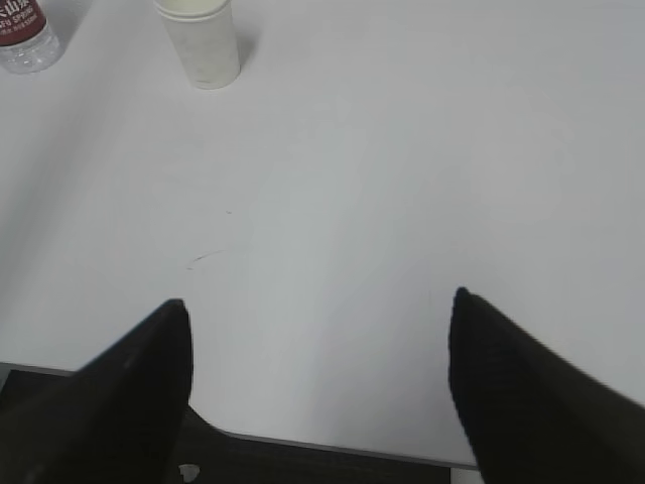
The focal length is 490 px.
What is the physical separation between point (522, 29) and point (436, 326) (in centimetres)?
35.4

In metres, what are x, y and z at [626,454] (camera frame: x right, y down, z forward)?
(0.037, 0.028, 0.061)

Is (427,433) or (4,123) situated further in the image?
(4,123)

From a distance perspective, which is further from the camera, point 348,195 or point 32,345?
point 348,195

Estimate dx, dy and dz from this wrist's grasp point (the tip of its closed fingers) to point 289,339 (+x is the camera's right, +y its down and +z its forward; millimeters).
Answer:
(-23, 54, 221)

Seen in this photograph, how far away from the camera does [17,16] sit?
46.7 cm

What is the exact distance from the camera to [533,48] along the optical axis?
1.660ft

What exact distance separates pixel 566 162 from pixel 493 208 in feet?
0.271

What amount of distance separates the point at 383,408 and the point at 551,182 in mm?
233

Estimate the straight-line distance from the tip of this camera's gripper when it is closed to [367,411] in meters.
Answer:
0.215

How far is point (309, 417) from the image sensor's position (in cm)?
31.3

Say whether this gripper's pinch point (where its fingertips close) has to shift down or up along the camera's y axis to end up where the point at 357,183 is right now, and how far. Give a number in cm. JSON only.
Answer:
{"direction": "up", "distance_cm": 6.0}

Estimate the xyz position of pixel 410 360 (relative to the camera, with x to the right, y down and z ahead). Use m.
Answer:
(0.057, 0.091, 0.331)

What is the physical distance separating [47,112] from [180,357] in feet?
1.512

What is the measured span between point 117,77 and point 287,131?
196 mm

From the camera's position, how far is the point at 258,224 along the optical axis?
1.303ft

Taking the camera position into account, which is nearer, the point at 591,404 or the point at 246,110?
the point at 591,404

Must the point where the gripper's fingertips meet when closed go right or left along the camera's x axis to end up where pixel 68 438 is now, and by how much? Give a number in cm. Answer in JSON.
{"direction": "left", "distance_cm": 3.3}

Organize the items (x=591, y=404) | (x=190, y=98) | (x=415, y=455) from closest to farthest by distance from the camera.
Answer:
(x=591, y=404) < (x=415, y=455) < (x=190, y=98)

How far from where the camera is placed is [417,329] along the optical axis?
1.124 ft

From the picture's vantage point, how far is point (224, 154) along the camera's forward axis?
1.449ft

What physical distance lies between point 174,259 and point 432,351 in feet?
0.665

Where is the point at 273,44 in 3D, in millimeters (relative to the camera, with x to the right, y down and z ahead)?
(-55, -190, 528)

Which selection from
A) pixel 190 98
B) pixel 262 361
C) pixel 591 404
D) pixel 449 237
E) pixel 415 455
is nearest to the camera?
pixel 591 404

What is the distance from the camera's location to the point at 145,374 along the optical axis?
91 mm

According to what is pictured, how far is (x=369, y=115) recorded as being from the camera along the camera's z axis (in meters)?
0.462

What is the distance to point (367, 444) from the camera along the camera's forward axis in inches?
11.92
